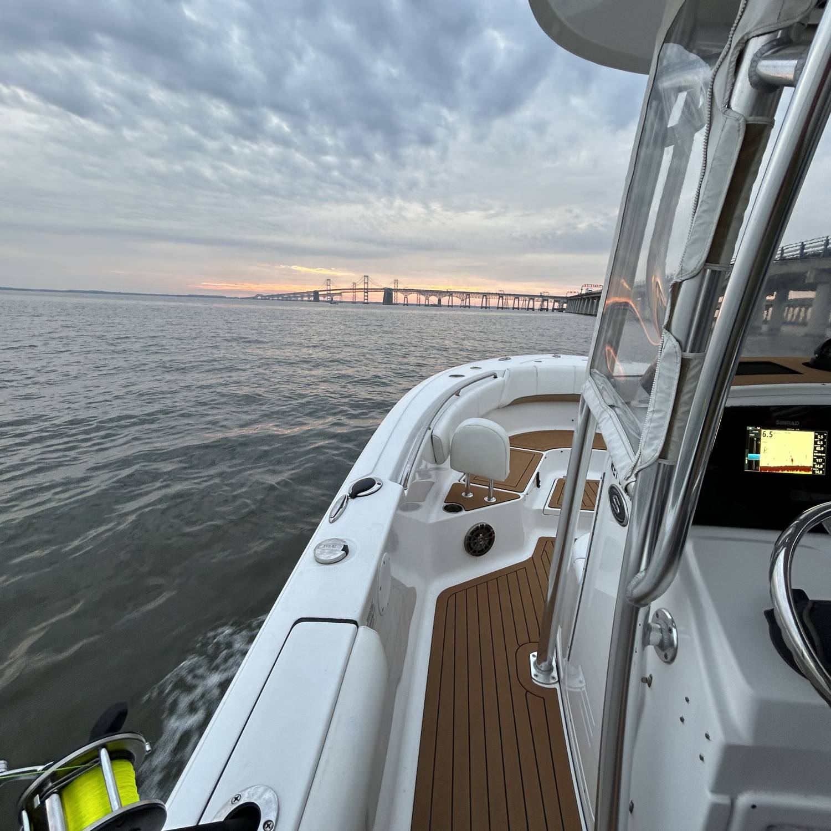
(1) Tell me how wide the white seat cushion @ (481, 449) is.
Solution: 0.47 m
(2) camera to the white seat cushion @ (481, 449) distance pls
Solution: Roughly 4.14 m.
